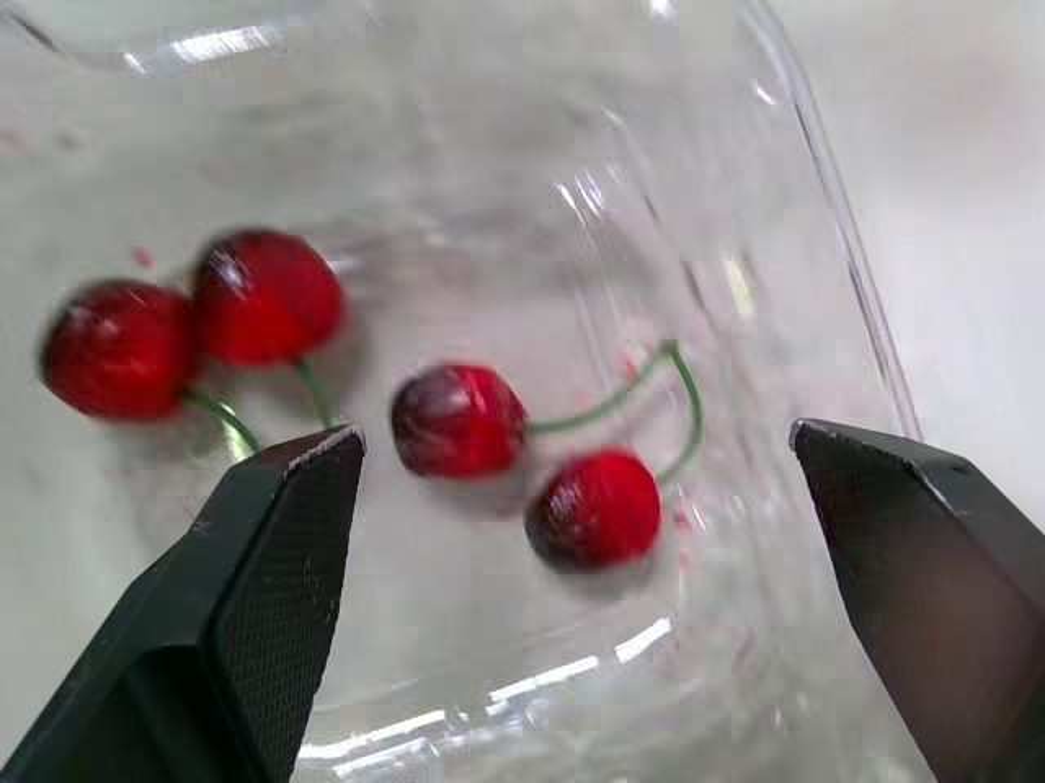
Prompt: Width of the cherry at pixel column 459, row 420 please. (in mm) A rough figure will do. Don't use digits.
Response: Thirty-one millimetres

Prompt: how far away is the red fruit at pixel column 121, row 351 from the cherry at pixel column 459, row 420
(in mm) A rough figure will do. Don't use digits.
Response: Seventy-four millimetres

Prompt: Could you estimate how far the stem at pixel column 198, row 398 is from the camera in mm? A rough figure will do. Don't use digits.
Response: One hundred fifty-one millimetres

